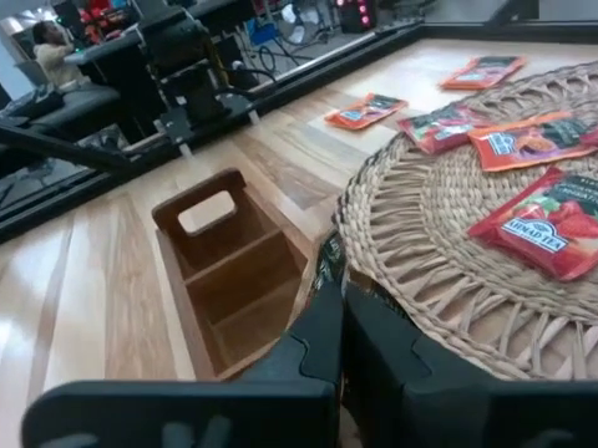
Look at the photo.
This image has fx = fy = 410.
Which is the closer of the two, the surface at (459, 127) or the surface at (185, 266)?
Answer:
the surface at (185, 266)
What's the extra depth of the surface at (314, 131) beyond the surface at (334, 341) (cm)?
Answer:
about 40.1 cm
please estimate depth for the surface at (127, 173)
Answer in cm.
Answer:
about 54.1 cm
